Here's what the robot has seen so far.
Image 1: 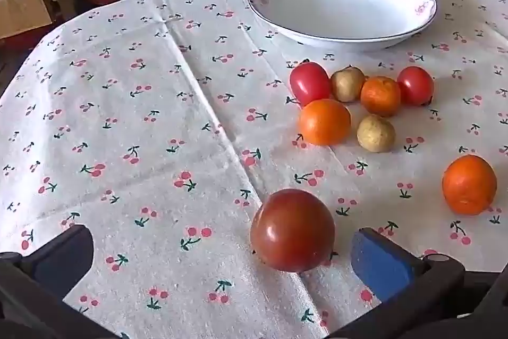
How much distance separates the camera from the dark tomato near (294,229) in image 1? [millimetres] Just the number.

177

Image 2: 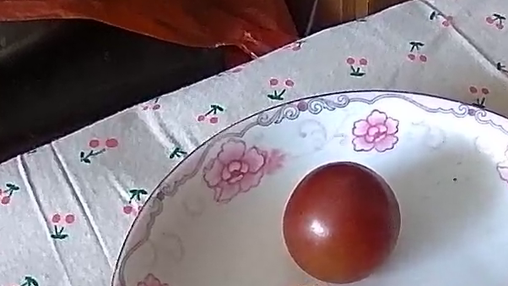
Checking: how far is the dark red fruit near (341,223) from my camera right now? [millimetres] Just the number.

208

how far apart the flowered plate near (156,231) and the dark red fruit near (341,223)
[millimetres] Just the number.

65

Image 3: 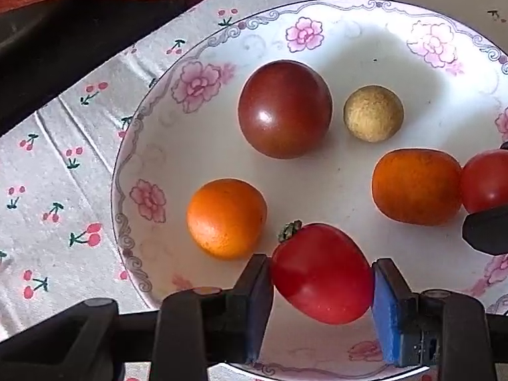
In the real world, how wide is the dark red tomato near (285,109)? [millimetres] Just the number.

40

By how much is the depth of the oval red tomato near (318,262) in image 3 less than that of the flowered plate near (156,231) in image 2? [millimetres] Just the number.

72

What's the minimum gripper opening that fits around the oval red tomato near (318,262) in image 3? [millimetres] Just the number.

33

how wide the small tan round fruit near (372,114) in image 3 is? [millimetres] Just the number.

26

